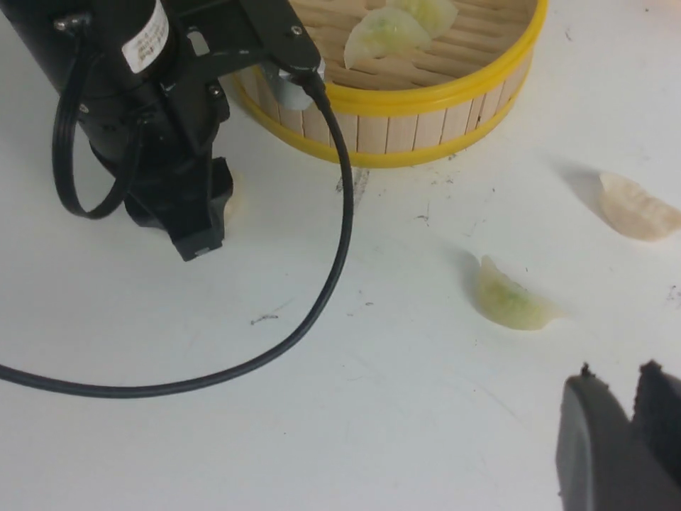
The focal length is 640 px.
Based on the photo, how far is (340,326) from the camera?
1.250 feet

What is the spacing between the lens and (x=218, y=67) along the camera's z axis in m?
0.30

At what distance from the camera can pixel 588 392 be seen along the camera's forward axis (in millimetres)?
100

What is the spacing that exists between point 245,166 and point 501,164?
0.17m

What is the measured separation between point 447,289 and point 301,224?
10.3 centimetres

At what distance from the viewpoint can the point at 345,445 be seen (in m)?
0.35

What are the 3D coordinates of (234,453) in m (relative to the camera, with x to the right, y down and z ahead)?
(-0.057, 0.107, 0.348)

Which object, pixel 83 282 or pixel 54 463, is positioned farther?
pixel 83 282

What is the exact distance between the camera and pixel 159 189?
32.3cm

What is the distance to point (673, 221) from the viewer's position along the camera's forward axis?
1.272 ft

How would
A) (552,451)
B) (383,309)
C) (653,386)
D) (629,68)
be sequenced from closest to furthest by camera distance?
(653,386)
(552,451)
(383,309)
(629,68)

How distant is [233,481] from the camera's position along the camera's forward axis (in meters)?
0.34

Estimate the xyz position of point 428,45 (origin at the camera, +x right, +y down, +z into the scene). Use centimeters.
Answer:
(5.8, -13.9, 42.7)

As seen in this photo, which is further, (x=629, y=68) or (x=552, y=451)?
(x=629, y=68)

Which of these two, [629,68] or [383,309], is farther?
[629,68]

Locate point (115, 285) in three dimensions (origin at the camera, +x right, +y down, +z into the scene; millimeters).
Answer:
(-136, 18, 397)

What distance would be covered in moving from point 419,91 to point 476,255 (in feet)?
0.35

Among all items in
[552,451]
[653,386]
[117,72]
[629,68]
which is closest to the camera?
[653,386]

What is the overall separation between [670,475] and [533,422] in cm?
27.4

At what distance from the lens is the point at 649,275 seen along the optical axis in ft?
1.28

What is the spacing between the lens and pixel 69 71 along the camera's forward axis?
0.806ft

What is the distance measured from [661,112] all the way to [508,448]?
268 mm

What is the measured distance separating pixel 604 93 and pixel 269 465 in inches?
13.50
